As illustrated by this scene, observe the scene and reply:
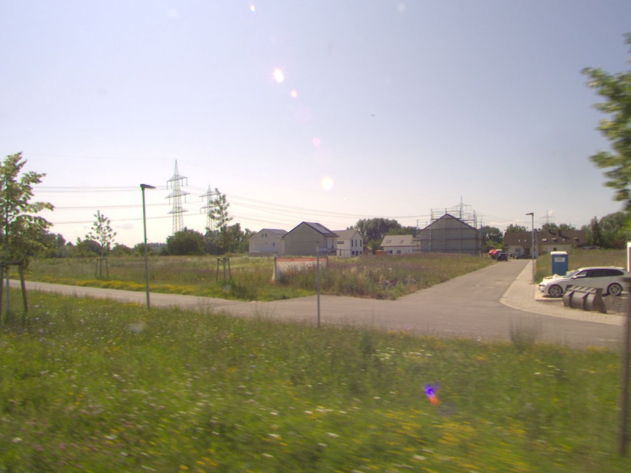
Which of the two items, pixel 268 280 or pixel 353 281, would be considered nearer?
pixel 353 281

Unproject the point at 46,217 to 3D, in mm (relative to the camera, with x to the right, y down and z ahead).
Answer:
(-7018, -444, 13312)

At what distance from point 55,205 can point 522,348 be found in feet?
41.3

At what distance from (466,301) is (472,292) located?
15.4 feet

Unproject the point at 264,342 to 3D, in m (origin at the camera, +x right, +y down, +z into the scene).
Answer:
(-0.97, 2.00, 9.26)

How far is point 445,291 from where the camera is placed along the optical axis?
28.4 metres

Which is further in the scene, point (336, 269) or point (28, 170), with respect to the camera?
point (336, 269)

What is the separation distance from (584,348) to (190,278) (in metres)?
30.5

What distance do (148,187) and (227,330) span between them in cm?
1144

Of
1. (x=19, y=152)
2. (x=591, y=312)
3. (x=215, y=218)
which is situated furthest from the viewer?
(x=215, y=218)

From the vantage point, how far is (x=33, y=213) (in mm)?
13308

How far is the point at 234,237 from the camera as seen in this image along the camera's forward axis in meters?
29.0

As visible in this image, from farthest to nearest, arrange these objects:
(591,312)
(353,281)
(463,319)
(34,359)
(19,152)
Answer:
(353,281), (591,312), (463,319), (19,152), (34,359)

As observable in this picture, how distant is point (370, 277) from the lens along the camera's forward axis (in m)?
28.7

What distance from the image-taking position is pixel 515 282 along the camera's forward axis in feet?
116

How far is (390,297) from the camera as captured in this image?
947 inches

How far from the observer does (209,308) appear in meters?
17.6

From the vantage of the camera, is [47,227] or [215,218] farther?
[215,218]

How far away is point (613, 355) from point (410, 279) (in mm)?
22408

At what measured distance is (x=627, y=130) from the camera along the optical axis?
13.2 ft

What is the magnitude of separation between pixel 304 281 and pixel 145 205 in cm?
1128

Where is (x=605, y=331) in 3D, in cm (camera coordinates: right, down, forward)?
(897, 283, 1339)

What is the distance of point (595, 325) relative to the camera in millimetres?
14756
